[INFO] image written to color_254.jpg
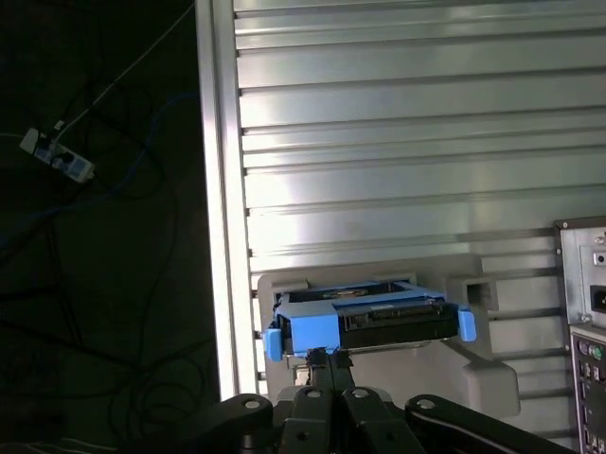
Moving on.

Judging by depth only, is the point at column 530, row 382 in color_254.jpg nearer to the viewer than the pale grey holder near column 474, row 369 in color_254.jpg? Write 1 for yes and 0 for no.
0
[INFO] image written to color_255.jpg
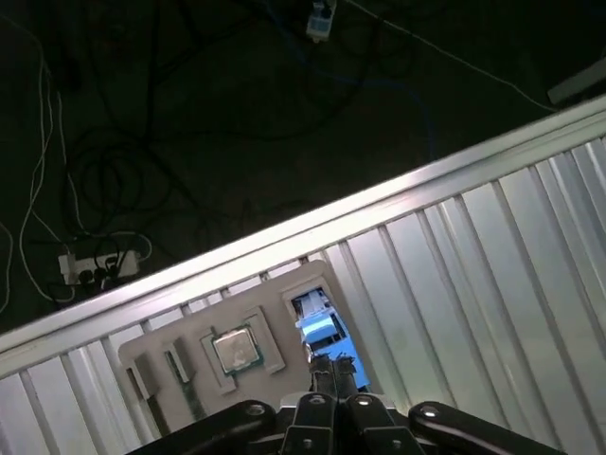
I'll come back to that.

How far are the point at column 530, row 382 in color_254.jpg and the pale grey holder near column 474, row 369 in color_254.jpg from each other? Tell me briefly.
Roughly 0.196 m in a straight line.
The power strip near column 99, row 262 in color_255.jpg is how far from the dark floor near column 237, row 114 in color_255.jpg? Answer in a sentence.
They're about 0.631 m apart.
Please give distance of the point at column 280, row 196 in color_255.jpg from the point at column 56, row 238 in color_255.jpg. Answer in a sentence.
I'd say 0.721 m.
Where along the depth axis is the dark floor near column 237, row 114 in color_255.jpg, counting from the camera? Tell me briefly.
Close to 1.179 m.
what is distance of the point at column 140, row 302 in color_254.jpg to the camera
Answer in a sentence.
The point at column 140, row 302 in color_254.jpg sits about 1.171 m away.
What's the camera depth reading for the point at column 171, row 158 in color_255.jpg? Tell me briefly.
Somewhere near 1.173 m.
